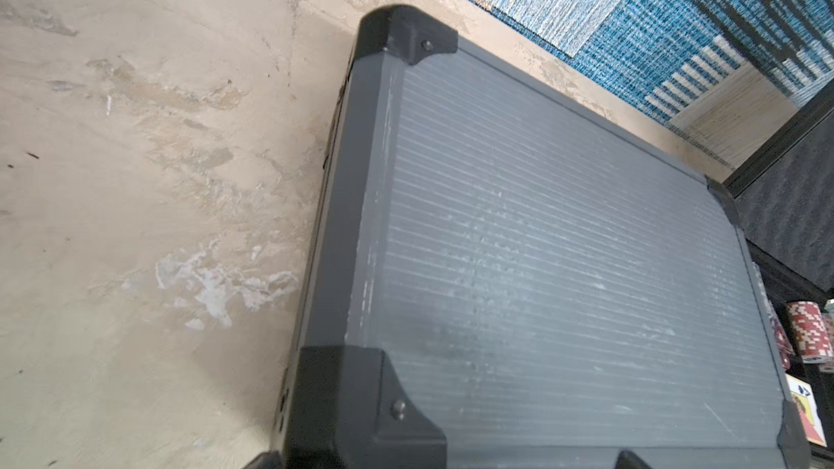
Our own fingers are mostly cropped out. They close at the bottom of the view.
**Question:** In the end effector frame, what up/down move lines me up with the grey case located at x=533, y=320?
**Answer:** 5 mm up

**Question:** Tell me the sideways distance I'd have to cover to line up with the grey case located at x=533, y=320.
[A] 36 mm to the right
[B] 36 mm to the left
**Answer:** [A] 36 mm to the right

**Question:** Tell me whether the jaws would still fall short of the grey case located at x=533, y=320 once pushed 80 mm along their axis.
[A] No
[B] Yes
**Answer:** [A] No

